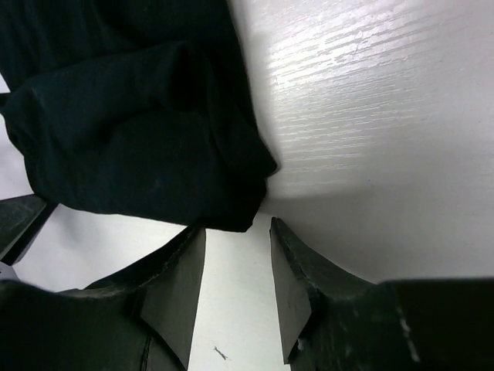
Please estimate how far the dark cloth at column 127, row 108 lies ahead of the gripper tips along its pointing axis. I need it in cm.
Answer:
Something like 4.1 cm.
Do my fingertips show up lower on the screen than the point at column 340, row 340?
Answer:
No.
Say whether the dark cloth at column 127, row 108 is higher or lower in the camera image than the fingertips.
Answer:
The dark cloth at column 127, row 108 is higher in the camera image.
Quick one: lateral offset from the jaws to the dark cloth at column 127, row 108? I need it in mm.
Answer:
About 52 mm left.
